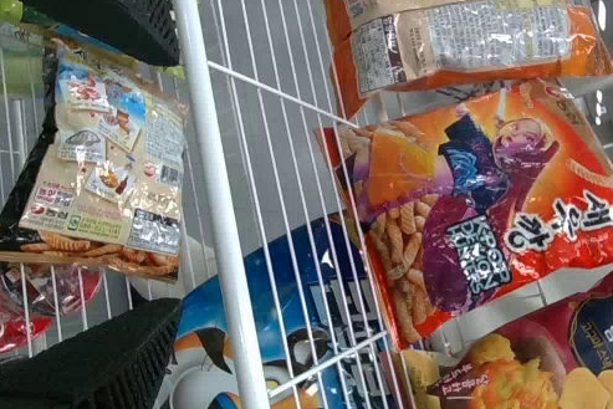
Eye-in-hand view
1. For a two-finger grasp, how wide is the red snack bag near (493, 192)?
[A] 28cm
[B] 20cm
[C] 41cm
B
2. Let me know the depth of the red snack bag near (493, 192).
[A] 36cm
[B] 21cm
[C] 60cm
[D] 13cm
A
